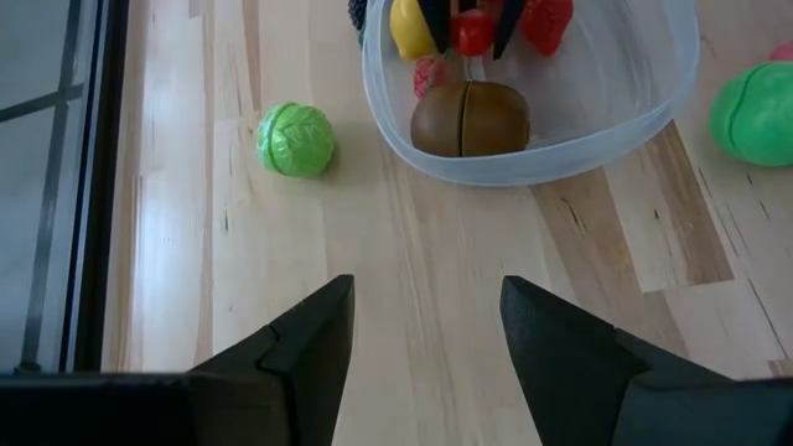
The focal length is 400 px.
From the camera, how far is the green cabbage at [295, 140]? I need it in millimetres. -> 252 millimetres.
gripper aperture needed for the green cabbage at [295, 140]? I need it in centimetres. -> 5.1 centimetres.
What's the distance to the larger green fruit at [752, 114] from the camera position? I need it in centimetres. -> 18.6 centimetres.
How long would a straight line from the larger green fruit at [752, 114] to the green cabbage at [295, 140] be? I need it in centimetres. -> 24.0 centimetres.
